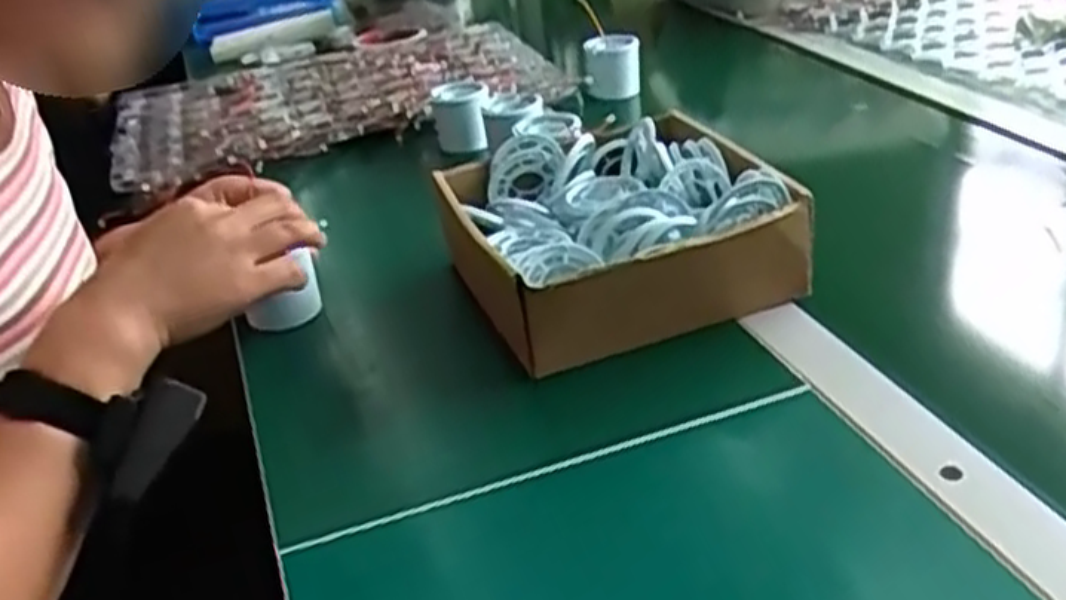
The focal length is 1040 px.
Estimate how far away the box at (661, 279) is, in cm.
74.8
